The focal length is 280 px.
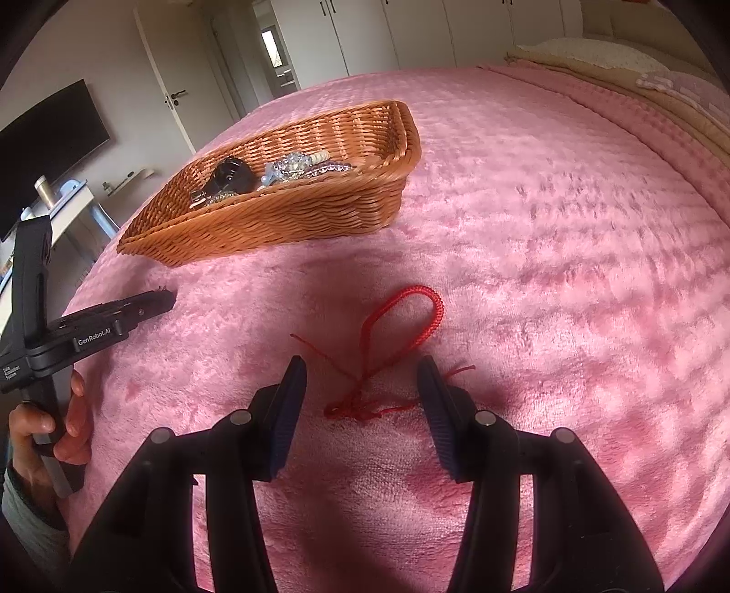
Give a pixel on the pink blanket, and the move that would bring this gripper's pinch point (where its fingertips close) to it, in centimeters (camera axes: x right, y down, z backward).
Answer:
(548, 228), offset (13.1, -8.5, -3.7)

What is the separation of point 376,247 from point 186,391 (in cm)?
15.8

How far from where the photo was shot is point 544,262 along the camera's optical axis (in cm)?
14.9

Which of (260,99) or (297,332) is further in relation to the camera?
(260,99)

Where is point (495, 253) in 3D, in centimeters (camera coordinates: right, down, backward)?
(8.3, -2.7, -16.3)

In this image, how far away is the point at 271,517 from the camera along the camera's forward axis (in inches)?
3.60

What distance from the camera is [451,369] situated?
0.401ft

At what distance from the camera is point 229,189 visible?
0.236 meters

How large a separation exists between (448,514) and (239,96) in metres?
4.341

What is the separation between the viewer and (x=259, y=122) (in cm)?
68.9

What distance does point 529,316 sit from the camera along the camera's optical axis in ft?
0.424

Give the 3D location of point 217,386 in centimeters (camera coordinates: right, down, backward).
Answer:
(-8.6, 5.3, -14.3)

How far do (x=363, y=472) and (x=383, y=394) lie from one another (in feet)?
0.122

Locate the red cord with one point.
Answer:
[402,328]

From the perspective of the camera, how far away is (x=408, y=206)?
21.4 cm

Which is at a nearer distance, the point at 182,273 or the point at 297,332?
the point at 297,332

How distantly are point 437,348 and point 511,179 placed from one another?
0.604 ft

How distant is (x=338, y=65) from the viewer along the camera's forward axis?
4.808 ft

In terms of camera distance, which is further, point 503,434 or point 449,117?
point 449,117
